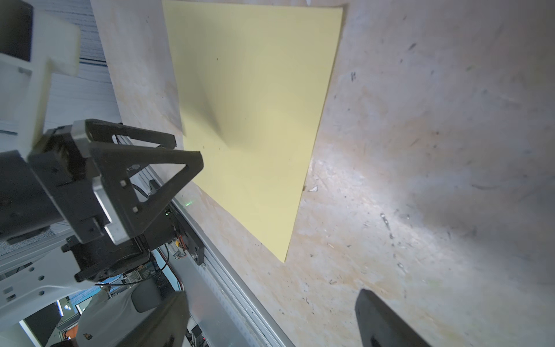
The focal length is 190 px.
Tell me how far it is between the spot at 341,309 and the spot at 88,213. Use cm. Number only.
20.6
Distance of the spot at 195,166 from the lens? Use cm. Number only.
17.4
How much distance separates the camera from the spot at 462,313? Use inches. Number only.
4.1
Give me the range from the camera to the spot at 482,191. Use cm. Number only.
8.3
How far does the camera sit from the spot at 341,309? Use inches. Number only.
6.6
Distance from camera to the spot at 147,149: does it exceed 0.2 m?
no
